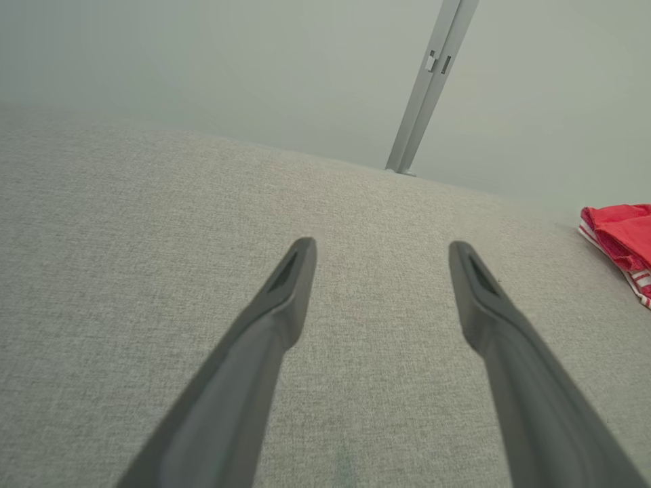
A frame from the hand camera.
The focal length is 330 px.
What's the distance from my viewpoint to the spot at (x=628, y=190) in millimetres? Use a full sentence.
The range from the camera to the spot at (x=628, y=190) is 811 millimetres.
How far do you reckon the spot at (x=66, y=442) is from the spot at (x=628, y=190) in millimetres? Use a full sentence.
The 3D distance between the spot at (x=66, y=442) and the spot at (x=628, y=190) comes to 1192 millimetres.
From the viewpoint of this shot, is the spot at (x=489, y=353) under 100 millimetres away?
yep
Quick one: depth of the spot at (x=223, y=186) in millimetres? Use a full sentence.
Relative to the camera, the spot at (x=223, y=186) sits at a depth of 295 millimetres.
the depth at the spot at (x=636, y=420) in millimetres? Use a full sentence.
The camera's distance to the spot at (x=636, y=420) comes out to 195 millimetres.
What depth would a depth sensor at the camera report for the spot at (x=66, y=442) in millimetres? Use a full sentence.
Looking through the camera, the spot at (x=66, y=442) is about 141 millimetres away.
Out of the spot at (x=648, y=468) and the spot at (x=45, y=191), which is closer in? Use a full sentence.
Looking at the spot at (x=648, y=468) and the spot at (x=45, y=191), the camera sits closer to the spot at (x=648, y=468).
